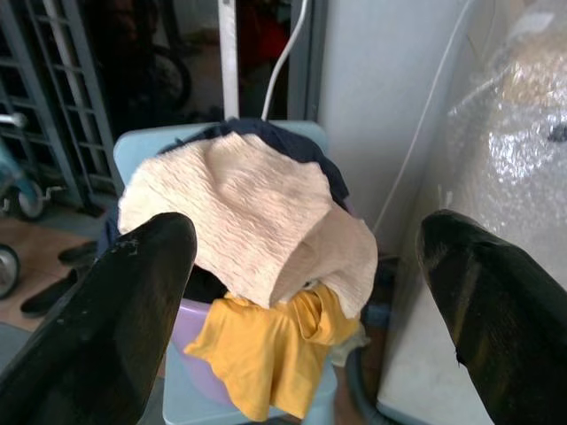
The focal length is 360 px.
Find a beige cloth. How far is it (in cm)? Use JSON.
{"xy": [275, 234], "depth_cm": 32.4}
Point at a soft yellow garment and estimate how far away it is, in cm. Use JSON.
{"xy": [267, 354], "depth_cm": 37.9}
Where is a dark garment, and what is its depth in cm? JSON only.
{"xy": [292, 145], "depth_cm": 43.8}
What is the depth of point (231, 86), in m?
1.13
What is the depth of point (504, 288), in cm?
6.6
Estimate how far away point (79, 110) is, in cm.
119.3
